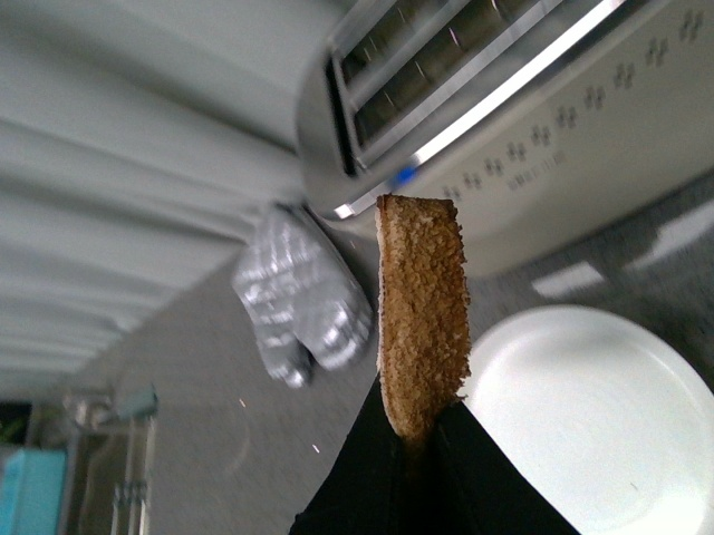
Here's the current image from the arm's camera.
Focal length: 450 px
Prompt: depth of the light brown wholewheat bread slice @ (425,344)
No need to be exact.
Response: 8 centimeters

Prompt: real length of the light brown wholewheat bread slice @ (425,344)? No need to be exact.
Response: 4 centimeters

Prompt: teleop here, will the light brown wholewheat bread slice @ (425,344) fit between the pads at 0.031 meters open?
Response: yes

